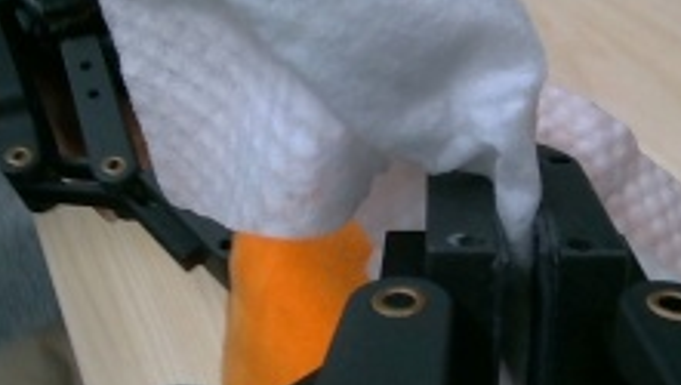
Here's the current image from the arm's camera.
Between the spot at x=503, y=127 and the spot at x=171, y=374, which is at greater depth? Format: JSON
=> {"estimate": "spot at x=171, y=374"}
